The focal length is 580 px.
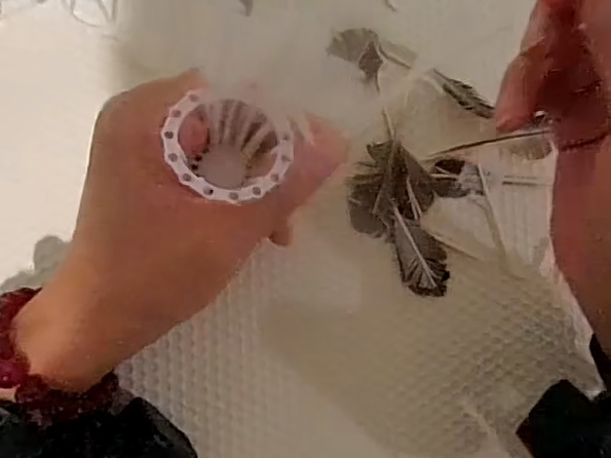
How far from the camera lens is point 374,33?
26.5 cm

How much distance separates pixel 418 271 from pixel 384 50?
0.104 m

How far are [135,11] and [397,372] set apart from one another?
0.655ft

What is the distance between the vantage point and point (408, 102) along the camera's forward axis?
0.264 metres

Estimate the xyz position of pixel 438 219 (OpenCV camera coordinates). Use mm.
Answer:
(63, -5, 267)

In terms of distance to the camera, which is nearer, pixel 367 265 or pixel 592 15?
pixel 592 15

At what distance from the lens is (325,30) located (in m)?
0.263

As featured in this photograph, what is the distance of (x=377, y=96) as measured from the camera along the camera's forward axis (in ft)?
0.866

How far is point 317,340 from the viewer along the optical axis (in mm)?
261

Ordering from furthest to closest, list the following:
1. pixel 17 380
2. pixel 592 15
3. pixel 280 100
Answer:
pixel 280 100
pixel 17 380
pixel 592 15

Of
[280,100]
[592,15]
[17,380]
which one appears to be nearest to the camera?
[592,15]

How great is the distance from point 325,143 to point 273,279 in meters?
0.066

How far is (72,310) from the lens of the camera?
0.654 ft

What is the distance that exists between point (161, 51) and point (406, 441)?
0.675 ft

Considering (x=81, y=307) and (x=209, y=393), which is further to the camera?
(x=209, y=393)

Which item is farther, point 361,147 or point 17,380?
point 361,147

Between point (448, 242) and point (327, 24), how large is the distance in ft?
0.382

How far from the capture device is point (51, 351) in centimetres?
19.9

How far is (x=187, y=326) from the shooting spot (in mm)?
260

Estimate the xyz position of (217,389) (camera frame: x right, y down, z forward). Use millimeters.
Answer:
(-38, 71, 261)

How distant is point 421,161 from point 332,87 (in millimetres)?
54

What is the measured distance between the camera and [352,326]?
0.262 m

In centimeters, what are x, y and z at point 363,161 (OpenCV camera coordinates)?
(2.7, -3.1, 26.3)
